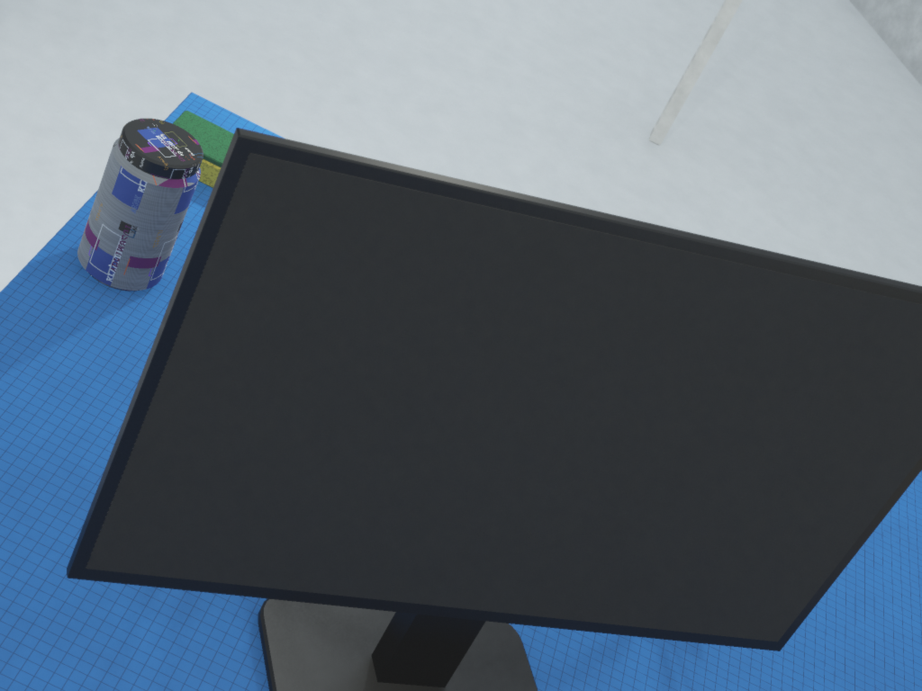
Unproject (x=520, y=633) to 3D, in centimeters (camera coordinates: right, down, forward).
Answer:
(4.8, 23.2, 128.5)

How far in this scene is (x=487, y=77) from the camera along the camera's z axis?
12.965 feet

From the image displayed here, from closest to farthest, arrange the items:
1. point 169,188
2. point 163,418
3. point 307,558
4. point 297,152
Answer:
point 297,152
point 163,418
point 307,558
point 169,188

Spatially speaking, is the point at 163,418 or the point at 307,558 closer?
the point at 163,418

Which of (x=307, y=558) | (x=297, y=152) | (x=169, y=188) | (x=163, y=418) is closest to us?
(x=297, y=152)

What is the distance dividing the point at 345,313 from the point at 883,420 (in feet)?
1.310

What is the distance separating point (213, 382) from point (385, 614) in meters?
0.360

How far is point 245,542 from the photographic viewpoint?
1.025 m

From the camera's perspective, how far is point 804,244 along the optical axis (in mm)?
3953

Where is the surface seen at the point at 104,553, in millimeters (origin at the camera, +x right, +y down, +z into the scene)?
(-223, 131, 1002)

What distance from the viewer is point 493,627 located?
4.145 ft

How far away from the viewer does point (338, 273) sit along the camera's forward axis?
2.941 ft

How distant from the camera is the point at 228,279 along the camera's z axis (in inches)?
34.72

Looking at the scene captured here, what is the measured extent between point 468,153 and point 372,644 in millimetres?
2498

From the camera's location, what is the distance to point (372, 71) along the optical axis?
3723 millimetres

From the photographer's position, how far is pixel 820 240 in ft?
13.149

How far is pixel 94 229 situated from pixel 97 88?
6.161 ft

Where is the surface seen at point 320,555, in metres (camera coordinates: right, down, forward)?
(-0.093, 0.138, 1.049)

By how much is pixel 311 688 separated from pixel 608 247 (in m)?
0.414

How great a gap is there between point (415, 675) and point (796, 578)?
29.1 cm

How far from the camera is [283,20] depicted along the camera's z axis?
12.273 feet

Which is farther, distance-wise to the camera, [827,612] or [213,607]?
[827,612]

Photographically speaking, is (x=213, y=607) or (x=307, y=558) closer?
(x=307, y=558)
